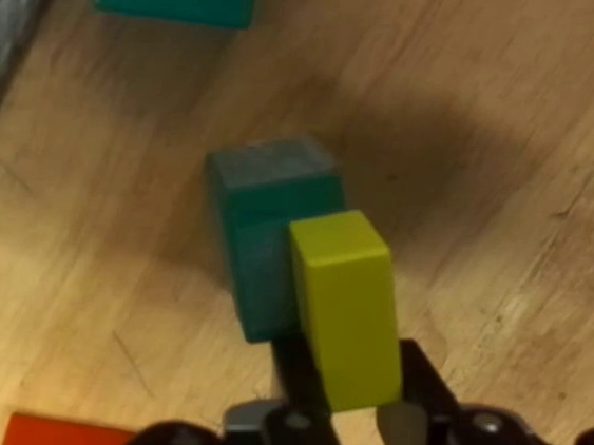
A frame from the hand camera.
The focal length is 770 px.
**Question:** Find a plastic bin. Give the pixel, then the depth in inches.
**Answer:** No plastic bin in view, so I can't say.

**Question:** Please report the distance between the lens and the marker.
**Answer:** This photo doesn't show any marker.

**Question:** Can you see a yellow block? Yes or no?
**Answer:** yes

